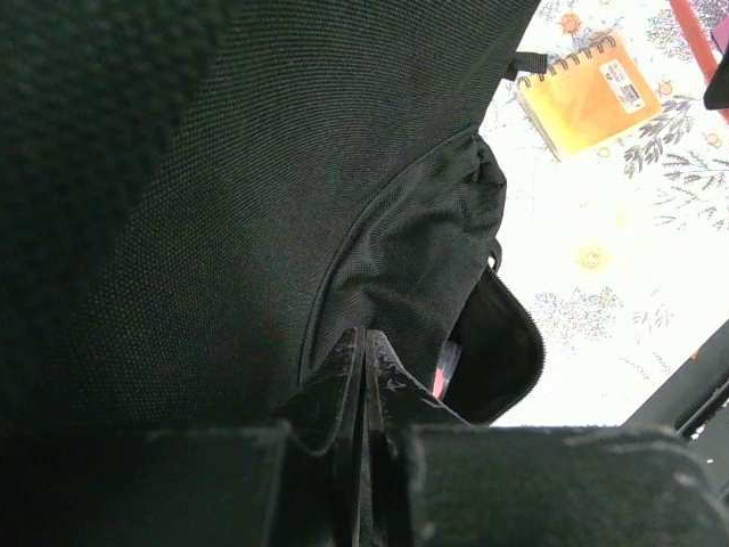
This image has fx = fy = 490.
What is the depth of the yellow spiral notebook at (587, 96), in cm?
44.7
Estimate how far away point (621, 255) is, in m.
0.41
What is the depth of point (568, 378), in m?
0.39
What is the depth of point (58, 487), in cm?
3.2
